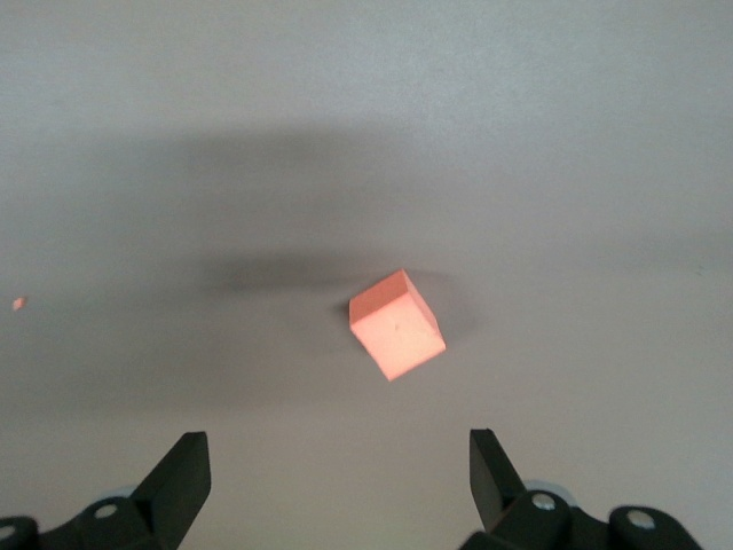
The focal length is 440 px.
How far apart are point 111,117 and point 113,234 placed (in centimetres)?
10.3

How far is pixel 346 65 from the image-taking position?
353 millimetres

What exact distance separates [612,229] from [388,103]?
229mm

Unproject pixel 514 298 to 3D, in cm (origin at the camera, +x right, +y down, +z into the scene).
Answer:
(13.9, 2.1, 42.3)

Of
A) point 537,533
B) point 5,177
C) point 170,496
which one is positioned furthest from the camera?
point 5,177

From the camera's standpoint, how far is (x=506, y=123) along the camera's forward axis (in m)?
0.367

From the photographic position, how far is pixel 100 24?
344 mm

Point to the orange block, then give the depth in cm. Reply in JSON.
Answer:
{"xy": [396, 325], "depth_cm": 37.4}

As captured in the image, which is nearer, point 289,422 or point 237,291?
point 237,291

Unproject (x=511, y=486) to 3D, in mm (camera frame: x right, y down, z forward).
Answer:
(37, 54, 114)

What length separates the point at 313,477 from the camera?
1.651 feet

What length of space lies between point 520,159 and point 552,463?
33.9 cm

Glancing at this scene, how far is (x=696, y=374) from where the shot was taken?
0.450 m

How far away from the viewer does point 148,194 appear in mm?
391

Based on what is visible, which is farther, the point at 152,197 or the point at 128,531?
the point at 152,197

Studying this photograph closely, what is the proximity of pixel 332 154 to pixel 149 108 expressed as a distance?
156 millimetres

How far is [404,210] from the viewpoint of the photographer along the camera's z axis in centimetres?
39.5

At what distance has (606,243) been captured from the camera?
403 mm
